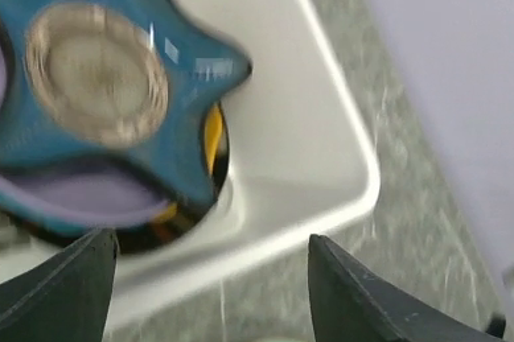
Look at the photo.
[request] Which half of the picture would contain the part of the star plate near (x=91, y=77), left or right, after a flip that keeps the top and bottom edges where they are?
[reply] Right
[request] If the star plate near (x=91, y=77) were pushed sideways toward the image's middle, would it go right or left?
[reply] Right
